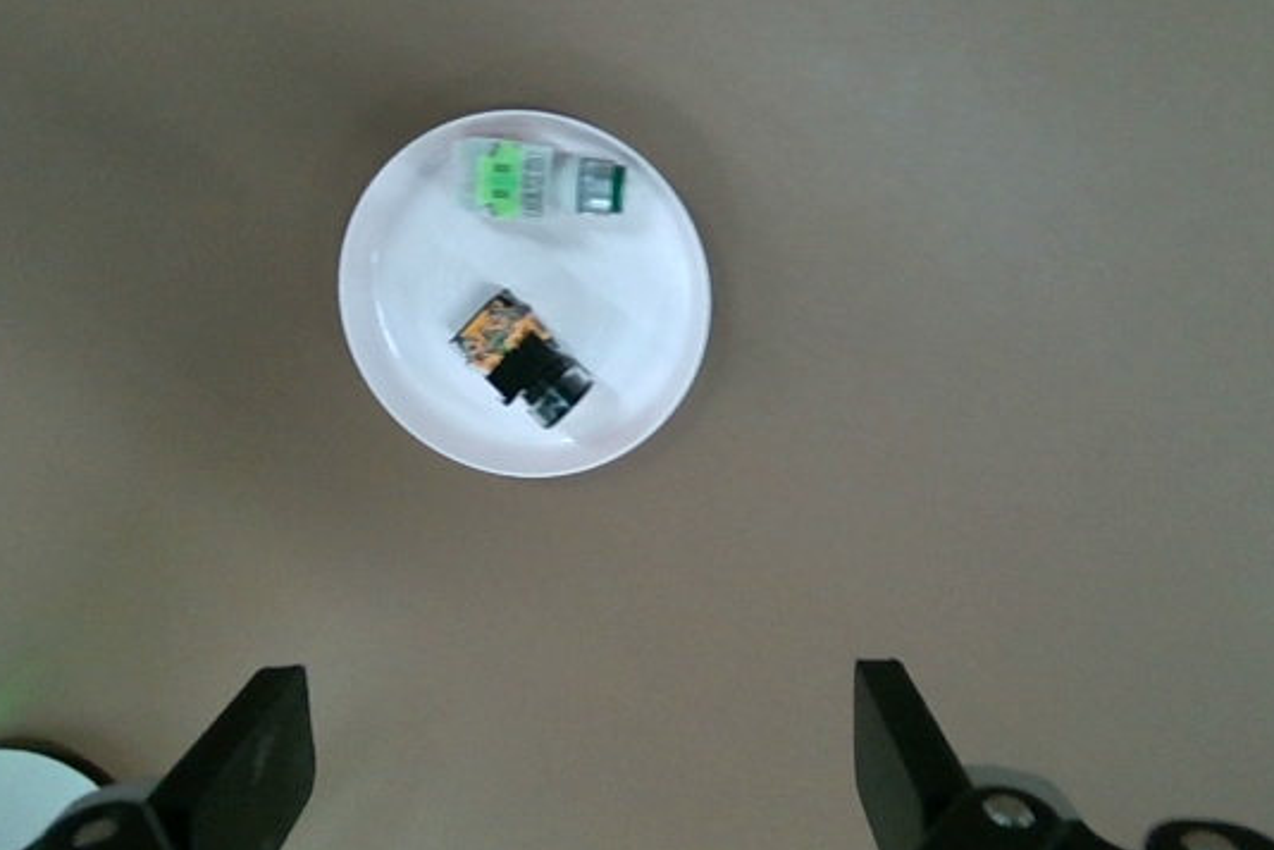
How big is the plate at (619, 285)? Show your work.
True size ≈ 18.4 cm
Opposite edges: (339, 293), (709, 293)
Size in pixels = 709 - 339 = 370 px
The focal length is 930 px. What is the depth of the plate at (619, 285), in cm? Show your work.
Depth = focal length · true size / size in pixels = 930 · 18.4 / 370 = 46.2 cm
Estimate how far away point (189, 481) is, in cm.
51.2
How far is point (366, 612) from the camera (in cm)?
52.4
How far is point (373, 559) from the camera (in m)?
0.52
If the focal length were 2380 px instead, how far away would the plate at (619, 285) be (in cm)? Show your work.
Depth = focal length · true size / size in pixels = 2380 · 18.4 / 370 = 118.4 cm
